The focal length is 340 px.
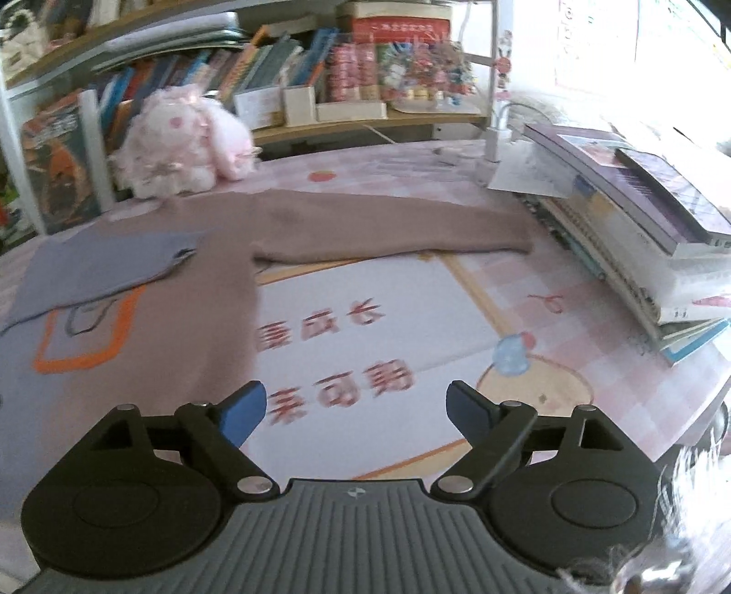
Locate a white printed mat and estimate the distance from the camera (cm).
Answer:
(389, 320), 26.7 cm

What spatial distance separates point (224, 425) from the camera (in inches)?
3.71

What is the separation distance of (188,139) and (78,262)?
23.3 cm

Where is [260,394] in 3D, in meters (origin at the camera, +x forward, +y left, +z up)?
(0.121, 0.035, -0.033)

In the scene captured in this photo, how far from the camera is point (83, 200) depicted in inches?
16.92

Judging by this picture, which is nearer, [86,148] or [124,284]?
[124,284]

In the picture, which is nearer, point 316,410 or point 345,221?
point 316,410

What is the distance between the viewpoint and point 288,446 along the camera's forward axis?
19.5 cm

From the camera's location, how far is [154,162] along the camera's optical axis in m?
0.423

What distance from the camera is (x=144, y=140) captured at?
40.5 cm

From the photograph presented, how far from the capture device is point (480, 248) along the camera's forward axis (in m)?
0.325

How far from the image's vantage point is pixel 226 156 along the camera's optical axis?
437 mm

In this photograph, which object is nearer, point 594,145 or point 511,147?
point 594,145

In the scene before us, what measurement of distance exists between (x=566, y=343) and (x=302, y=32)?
0.674 m

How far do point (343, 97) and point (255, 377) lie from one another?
0.541 meters

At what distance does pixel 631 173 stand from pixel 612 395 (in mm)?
209

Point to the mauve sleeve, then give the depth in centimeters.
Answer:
(393, 224), 35.3 centimeters

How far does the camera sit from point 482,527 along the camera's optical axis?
0.143 feet

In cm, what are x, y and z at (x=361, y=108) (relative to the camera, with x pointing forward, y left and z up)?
(54.1, -1.5, 35.1)
